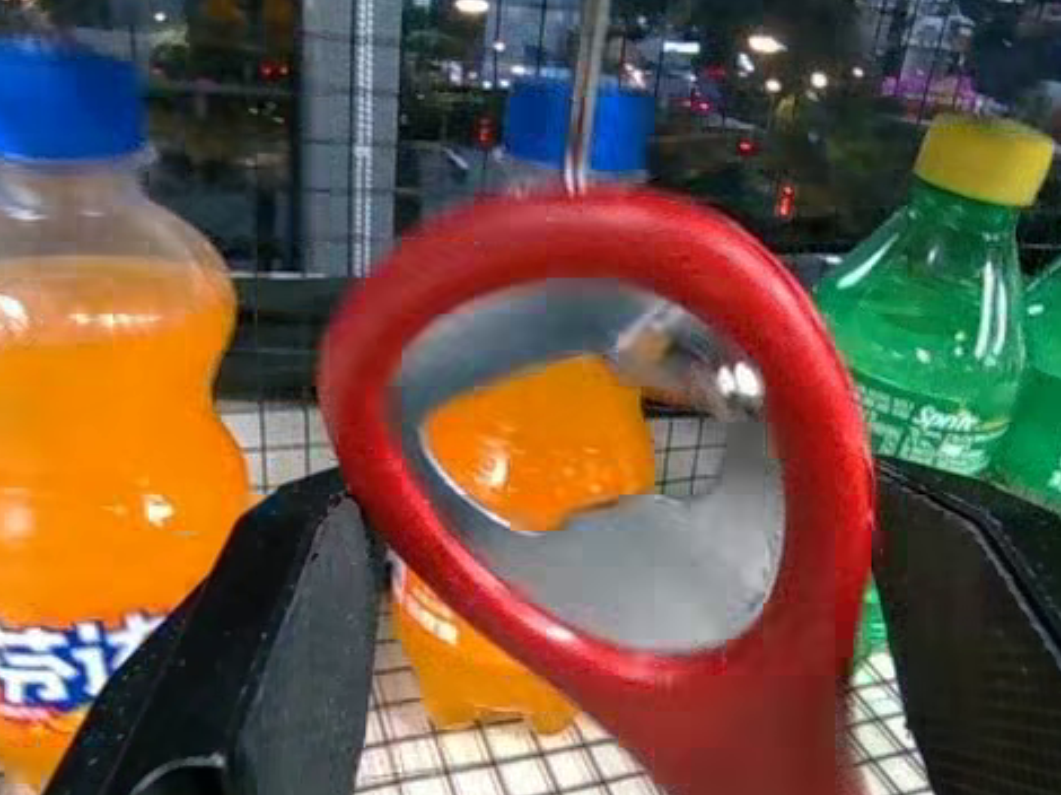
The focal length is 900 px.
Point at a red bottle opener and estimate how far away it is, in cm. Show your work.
Position in the image: (750, 717)
Endpoints: (543, 676), (845, 378)
Size in pixels = √((845 − 543)² + (676 − 378)²) = 424 px
Actual size ≈ 4.0 cm
Depth = focal length × actual size / size in pixels = 900 × 4.0 / 424 = 8.5 cm
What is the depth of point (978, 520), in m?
0.076
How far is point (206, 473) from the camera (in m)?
0.183
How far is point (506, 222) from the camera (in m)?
0.074
